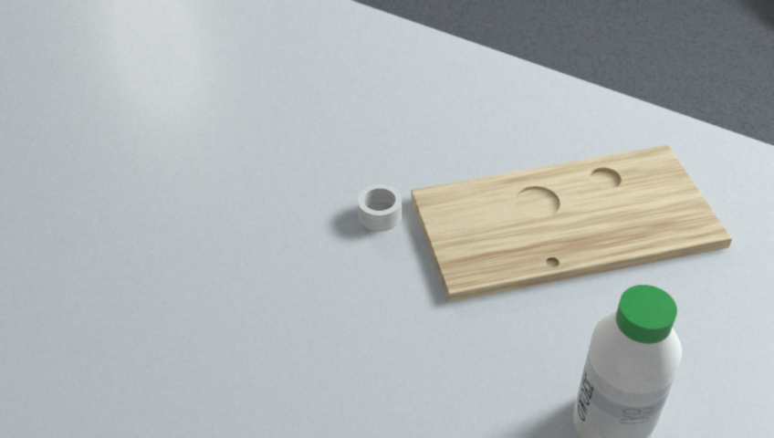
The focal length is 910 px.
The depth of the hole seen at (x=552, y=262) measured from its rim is 0.3cm.
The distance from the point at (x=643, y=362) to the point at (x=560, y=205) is 21.3cm.
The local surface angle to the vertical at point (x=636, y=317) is 90 degrees.
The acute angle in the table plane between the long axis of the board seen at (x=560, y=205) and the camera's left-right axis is 13 degrees.
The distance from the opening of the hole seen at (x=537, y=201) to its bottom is 0.3cm.
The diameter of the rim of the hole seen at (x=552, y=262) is 0.9cm.
